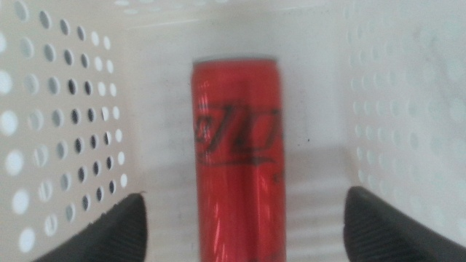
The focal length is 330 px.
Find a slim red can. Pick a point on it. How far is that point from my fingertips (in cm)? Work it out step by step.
Where the fingertips would meet: pixel (244, 216), depth ≈ 11.9 cm
Slim red can: pixel (237, 160), depth ≈ 18.3 cm
Ahead = object depth - fingertip depth = 18.3 - 11.9 = 6.4 cm
Right of the fingertips ≈ -0.2 cm
Down from the fingertips ≈ -1.5 cm
Straight-line distance = sqrt(ahead^2 + right^2 + down^2) = sqrt(6.4^2 + (-0.2)^2 + (-1.5)^2) = 6.6 cm
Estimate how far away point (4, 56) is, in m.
0.125
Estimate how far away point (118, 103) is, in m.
0.213
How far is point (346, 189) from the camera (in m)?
0.227
